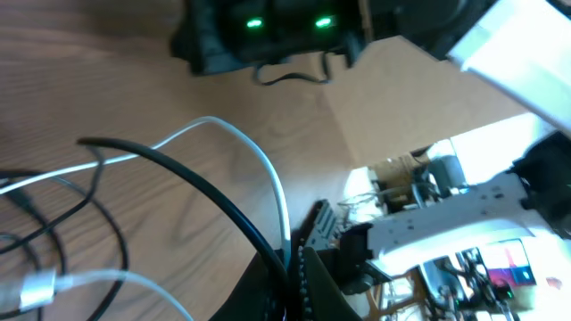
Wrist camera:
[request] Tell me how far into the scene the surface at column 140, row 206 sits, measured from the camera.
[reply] About 12.4 in
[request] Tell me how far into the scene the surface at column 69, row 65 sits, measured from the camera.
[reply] About 11.6 in
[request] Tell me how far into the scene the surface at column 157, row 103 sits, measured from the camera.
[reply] About 14.7 in
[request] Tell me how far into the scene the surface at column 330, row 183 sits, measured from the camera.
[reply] About 30.1 in
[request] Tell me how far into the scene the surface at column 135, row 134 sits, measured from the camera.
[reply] About 13.2 in
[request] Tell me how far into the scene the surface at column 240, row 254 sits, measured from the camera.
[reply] About 16.4 in
